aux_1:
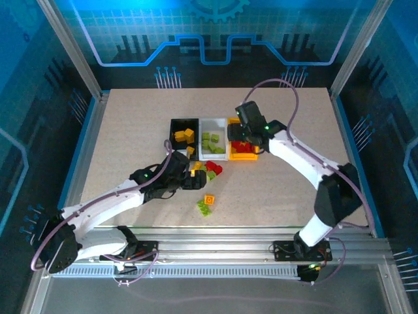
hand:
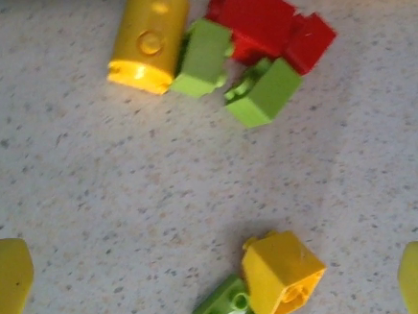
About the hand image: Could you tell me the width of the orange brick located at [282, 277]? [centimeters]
Around 3.9 cm across.

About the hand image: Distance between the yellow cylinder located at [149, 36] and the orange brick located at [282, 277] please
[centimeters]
I get 13.2 cm.

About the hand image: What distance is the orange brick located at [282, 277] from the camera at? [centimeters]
18.1 cm or so.

